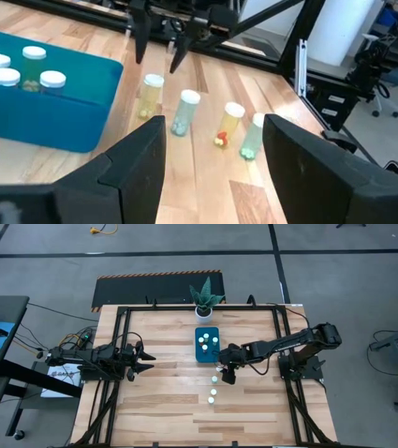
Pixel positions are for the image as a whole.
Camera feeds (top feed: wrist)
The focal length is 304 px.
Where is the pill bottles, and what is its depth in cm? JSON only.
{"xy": [187, 110], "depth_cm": 40.8}
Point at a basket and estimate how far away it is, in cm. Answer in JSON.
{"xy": [20, 107], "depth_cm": 30.2}
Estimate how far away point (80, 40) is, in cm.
62.7
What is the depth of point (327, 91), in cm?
83.4
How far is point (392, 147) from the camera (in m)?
2.518
